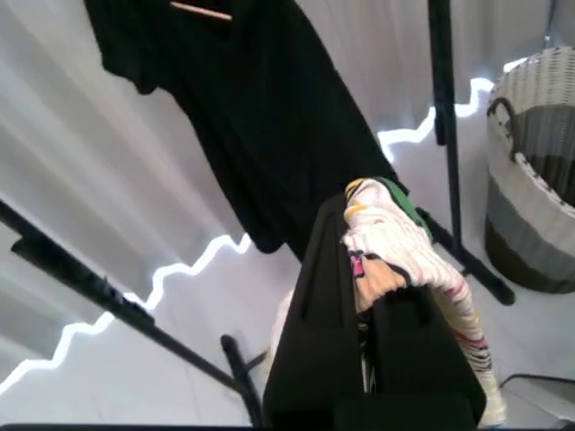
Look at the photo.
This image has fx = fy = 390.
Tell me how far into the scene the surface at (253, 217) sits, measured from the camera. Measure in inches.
Seen from the camera, the surface at (253, 217) lies at a depth of 29.9 in.

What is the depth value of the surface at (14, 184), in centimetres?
From the lens, the surface at (14, 184) is about 117.3 cm away.

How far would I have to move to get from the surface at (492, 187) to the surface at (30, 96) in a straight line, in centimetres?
The estimated distance from the surface at (30, 96) to the surface at (492, 187) is 118.8 cm.

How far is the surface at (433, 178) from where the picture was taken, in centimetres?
Looking through the camera, the surface at (433, 178) is about 131.3 cm away.

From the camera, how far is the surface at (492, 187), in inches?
The z-distance from the camera to the surface at (492, 187) is 34.2 in.

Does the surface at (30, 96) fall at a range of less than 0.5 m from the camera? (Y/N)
N

